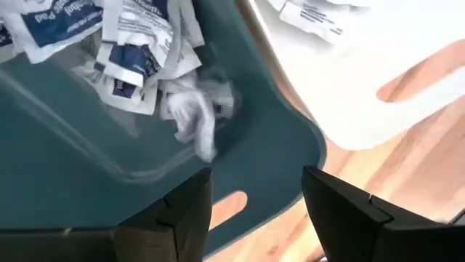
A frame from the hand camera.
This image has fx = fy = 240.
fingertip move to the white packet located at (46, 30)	0.101 metres left, 0.064 metres up and 0.025 metres forward
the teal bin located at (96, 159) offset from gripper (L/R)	0.111 metres left
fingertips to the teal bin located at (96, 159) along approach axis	0.057 metres
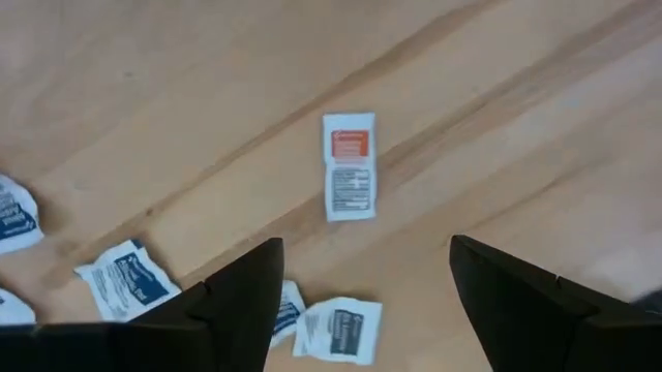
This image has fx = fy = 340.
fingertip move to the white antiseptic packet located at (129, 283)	0.136 metres left, 0.069 metres down and 0.075 metres forward
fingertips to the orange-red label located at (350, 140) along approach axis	0.092 metres
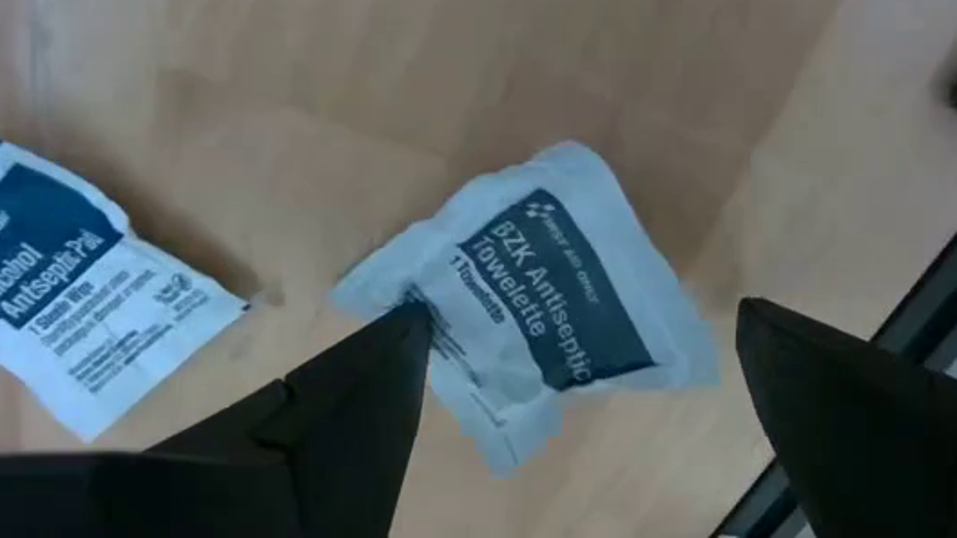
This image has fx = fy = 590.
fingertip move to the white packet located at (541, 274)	0.007 metres left, 0.012 metres up and 0.005 metres back
